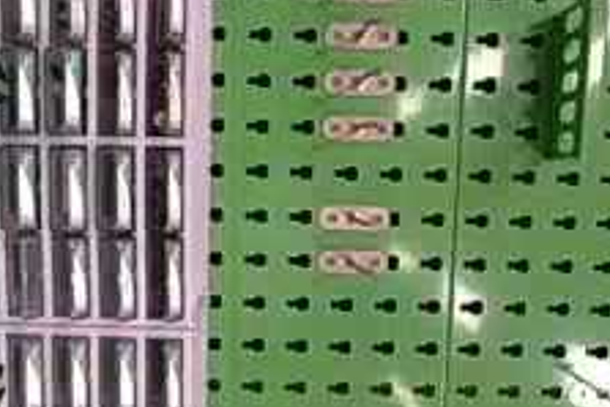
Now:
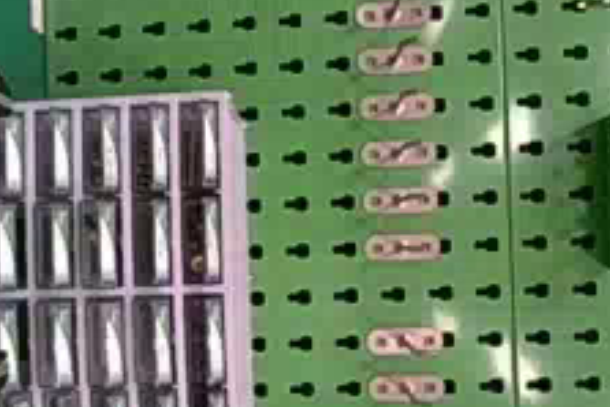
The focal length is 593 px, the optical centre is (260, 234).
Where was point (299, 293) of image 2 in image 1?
[257, 167]
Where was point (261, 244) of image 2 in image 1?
[223, 118]
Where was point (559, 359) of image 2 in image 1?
[494, 241]
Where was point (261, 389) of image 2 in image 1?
[216, 257]
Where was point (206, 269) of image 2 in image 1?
[168, 122]
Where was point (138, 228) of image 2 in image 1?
[103, 78]
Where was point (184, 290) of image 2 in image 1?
[146, 142]
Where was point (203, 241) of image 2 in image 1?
[167, 95]
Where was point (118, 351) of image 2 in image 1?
[80, 198]
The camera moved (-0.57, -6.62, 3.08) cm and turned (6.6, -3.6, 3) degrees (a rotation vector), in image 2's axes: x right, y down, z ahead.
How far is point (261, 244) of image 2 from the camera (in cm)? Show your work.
Match in image 1: (223, 118)
Lens distortion: small
Corrected for the turn = (223, 118) rotated by (-6.6, 3.6, -3) degrees = (256, 189)
Shift in y = 189 - 244 = -55 px
Pixels from centre = 189 - 234 = -45 px
Depth = (focal length · move down - pixels from centre · move ahead) / shift = (593 · (-6.62) - (-45) · 3.08) / (-55) = (-3925.66 - (-138.6)) / (-55) = -3787.06 / (-55) = 68.9 cm
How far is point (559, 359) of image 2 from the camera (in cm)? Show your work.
Match in image 1: (494, 241)
Lens distortion: small
Corrected for the turn = (494, 241) rotated by (-6.6, 3.6, -3) degrees = (542, 297)
Shift in y = 297 - 359 = -62 px
Pixels from centre = 297 - 234 = 63 px
Depth = (focal length · move down - pixels from centre · move ahead) / shift = (593 · (-6.62) - 63 · 3.08) / (-62) = (-3925.66 - 194.04) / (-62) = -4119.7 / (-62) = 66.4 cm
